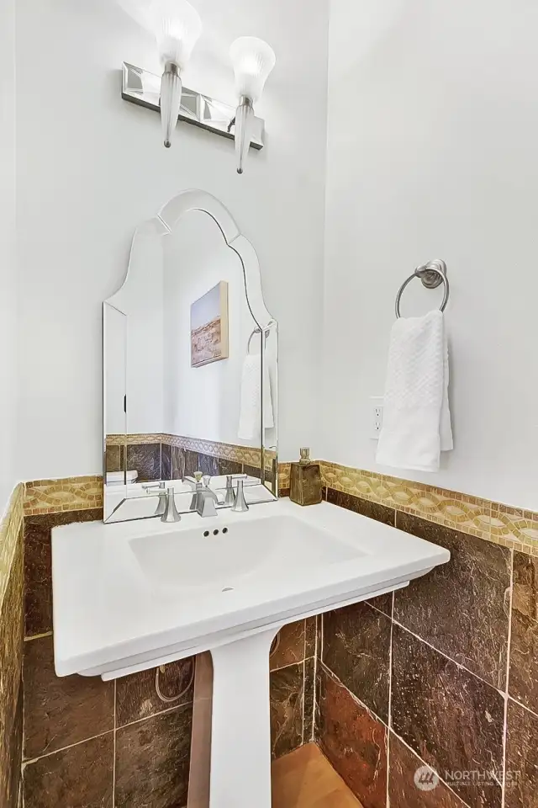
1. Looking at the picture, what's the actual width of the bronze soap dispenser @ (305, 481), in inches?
The bronze soap dispenser @ (305, 481): about 3.6in.
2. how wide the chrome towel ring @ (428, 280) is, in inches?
Approximately 6.0in.
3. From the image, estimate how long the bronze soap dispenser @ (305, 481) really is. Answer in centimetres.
Best guess, 16.8cm.
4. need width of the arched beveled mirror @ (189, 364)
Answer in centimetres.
It measures about 48.6cm.
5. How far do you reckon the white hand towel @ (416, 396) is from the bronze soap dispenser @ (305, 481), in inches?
Close to 18.4in.
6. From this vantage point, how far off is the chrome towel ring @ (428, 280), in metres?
The depth is 1.176m.
